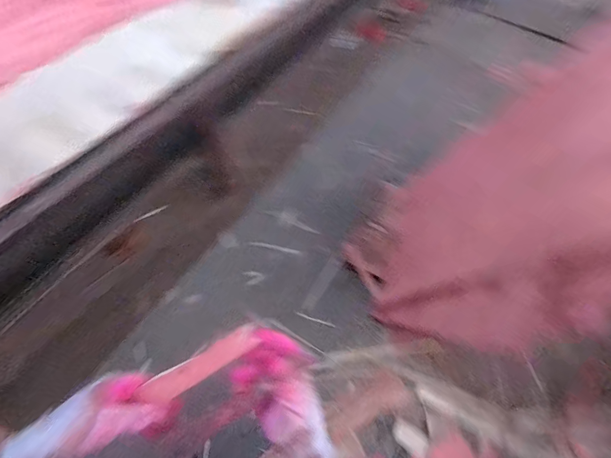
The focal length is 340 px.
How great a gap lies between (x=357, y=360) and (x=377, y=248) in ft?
1.802

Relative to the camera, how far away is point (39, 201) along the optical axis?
105.6 centimetres

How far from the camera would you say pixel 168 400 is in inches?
16.29

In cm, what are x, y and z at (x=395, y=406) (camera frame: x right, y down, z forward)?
(37.1, 73.3, 139.3)

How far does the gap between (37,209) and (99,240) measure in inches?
12.96

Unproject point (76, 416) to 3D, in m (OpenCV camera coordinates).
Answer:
(-0.259, 0.212, 0.381)

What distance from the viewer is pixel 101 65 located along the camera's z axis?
4.894 ft

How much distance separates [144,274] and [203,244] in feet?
1.051

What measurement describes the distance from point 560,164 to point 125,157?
4.687ft

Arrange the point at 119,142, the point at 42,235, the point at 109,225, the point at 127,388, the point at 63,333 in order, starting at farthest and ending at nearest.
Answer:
the point at 63,333 → the point at 109,225 → the point at 119,142 → the point at 42,235 → the point at 127,388

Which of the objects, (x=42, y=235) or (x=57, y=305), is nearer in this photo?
(x=42, y=235)

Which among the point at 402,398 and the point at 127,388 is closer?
the point at 127,388

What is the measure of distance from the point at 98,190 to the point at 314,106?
139.9 centimetres

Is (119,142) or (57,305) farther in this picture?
(57,305)

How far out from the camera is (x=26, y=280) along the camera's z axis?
1122 mm

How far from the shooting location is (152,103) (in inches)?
49.29

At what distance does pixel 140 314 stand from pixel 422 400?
1.332 metres

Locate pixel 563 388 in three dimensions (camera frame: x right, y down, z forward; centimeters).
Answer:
(115.1, 71.1, 150.4)

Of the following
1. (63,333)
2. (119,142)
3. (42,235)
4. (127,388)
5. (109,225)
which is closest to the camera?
(127,388)

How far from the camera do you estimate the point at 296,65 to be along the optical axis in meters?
1.881

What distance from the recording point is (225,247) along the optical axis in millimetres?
1820

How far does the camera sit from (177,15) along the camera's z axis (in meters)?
1.547

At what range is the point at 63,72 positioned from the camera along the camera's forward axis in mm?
1412
